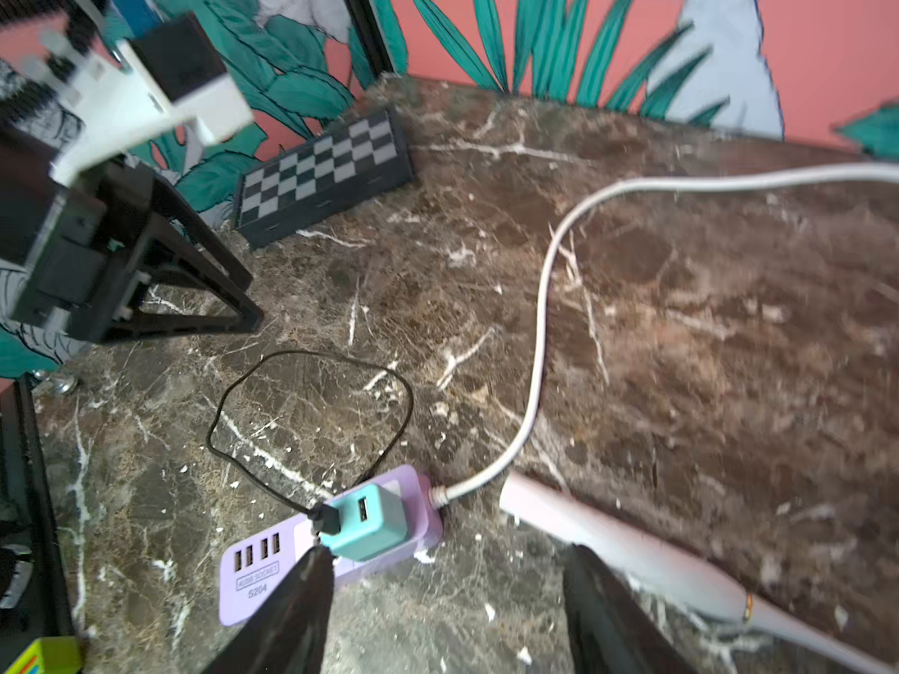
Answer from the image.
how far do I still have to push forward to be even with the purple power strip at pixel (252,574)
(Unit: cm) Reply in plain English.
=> The gripper's remaining advance to be level with the purple power strip at pixel (252,574) is 10.6 cm.
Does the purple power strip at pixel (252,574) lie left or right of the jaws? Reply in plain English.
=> Aligning the TCP with the purple power strip at pixel (252,574) requires a shift to the left.
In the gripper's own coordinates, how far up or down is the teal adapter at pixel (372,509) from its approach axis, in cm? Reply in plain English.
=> The TCP, moving up or down in the tool frame to center on the teal adapter at pixel (372,509), needs to go 8.4 cm down.
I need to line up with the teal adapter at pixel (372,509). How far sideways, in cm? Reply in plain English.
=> The left/right displacement of the teal adapter at pixel (372,509) relative to the tool tip is 4.2 cm left.
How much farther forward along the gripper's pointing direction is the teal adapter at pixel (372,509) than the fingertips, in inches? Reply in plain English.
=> The approach-axis offset between the TCP and the teal adapter at pixel (372,509) is 3.5 in.
